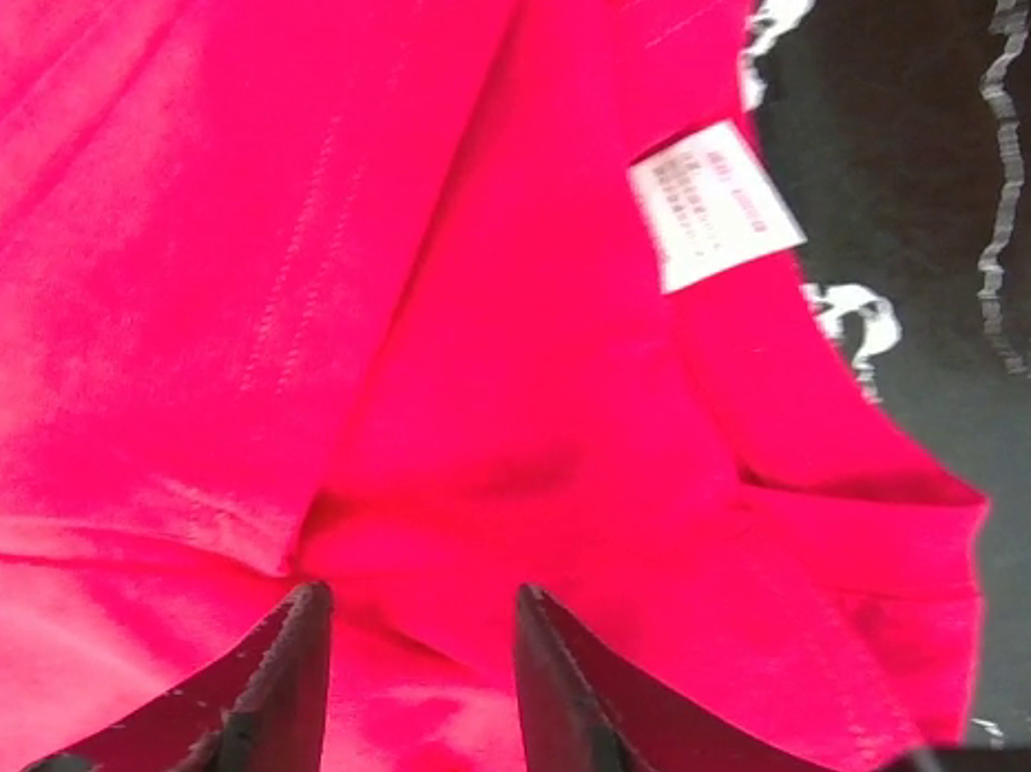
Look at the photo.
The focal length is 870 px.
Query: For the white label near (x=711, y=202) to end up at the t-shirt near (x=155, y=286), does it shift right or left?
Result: Left
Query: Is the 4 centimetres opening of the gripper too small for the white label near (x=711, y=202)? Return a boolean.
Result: False
